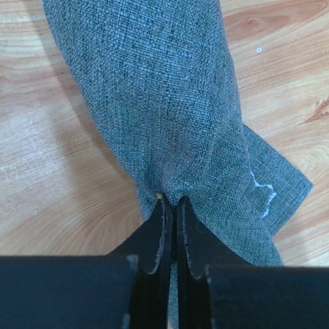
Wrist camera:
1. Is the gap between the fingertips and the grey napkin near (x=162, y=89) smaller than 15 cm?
yes
